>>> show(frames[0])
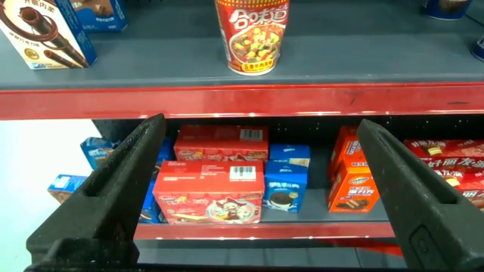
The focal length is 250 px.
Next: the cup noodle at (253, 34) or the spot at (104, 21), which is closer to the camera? The cup noodle at (253, 34)
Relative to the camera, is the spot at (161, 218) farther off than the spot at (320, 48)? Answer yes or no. Yes
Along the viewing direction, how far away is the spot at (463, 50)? Approx. 14.3 inches
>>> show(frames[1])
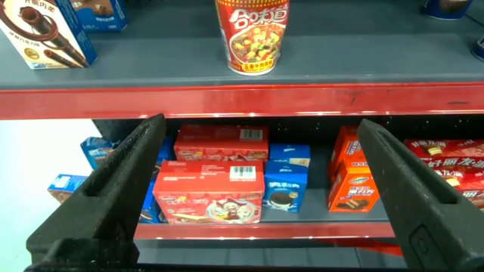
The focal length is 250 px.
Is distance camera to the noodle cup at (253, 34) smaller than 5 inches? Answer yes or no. No
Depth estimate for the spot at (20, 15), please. Approx. 11.5 inches
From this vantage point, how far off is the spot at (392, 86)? Approx. 12.3 inches
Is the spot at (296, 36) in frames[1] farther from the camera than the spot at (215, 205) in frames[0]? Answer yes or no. No
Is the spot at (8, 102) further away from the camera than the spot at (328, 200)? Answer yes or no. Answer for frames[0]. No
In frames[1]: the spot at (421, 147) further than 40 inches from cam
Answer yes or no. No
